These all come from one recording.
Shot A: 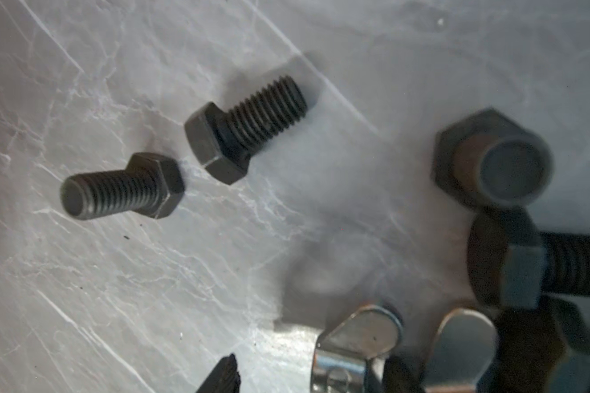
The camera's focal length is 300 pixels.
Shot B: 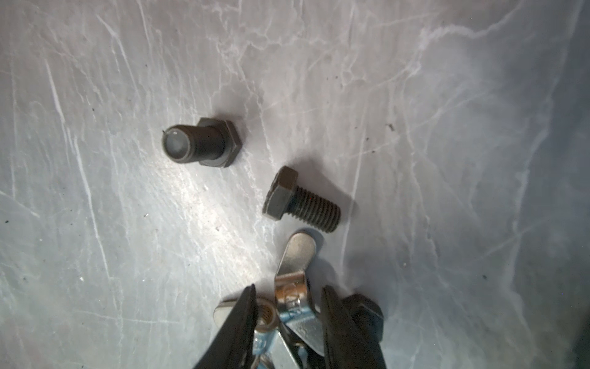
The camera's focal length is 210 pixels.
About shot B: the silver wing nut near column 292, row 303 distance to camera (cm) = 10
